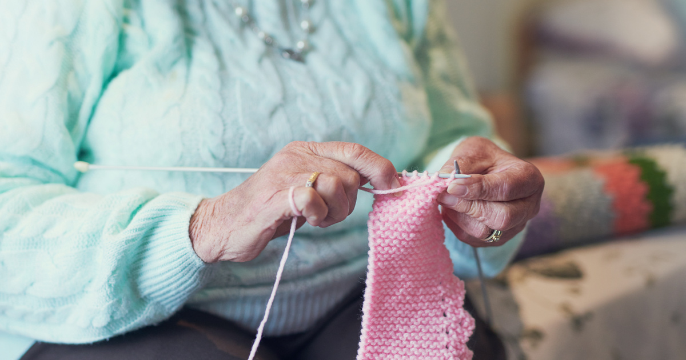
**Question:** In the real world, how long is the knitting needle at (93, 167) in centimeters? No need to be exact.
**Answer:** roughly 28cm

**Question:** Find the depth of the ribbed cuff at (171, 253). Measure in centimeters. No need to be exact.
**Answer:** roughly 33cm

